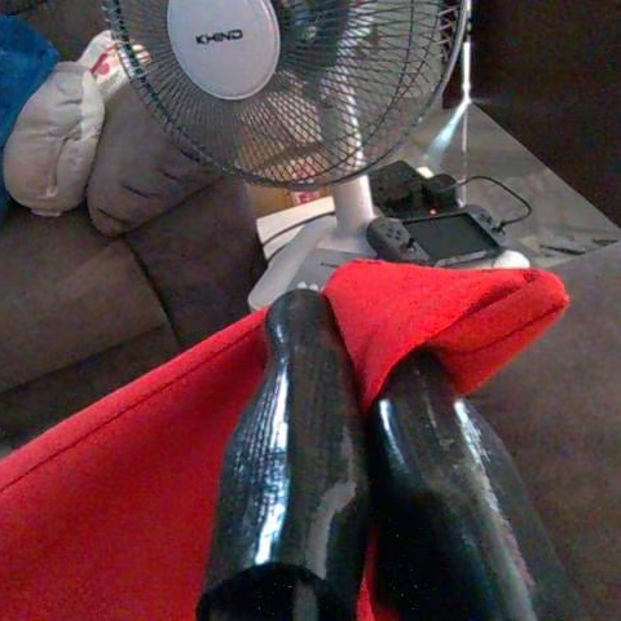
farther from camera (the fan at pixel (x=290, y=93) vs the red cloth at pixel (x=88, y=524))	fan
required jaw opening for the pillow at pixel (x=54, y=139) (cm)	11.9
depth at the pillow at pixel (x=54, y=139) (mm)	792
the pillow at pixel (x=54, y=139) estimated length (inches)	9.8
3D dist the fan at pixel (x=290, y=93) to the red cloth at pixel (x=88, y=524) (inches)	16.7
